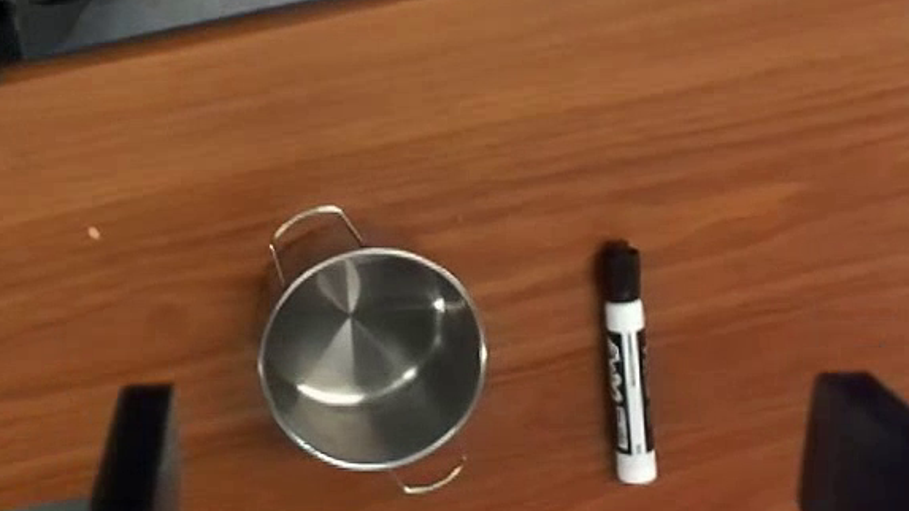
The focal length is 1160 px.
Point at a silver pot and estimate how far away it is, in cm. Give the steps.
Location: (376, 337)
Edge pixels: (273, 302), (469, 413)
Size in pixels = √((469 - 273)² + (413 - 302)²) = 225 px
Physical size ≈ 10.0 cm
Depth = focal length × physical size / size in pixels = 1160 × 10.0 / 225 = 51.6 cm
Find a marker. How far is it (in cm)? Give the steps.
Location: (616, 257)
Edge pixels: (616, 241), (636, 483)
Size in pixels = √((636 - 616)² + (483 - 241)²) = 243 px
Physical size ≈ 12.8 cm
Depth = focal length × physical size / size in pixels = 1160 × 12.8 / 243 = 61.1 cm
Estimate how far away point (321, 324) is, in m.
0.547
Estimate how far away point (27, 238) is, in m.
0.537
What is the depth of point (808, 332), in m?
0.598
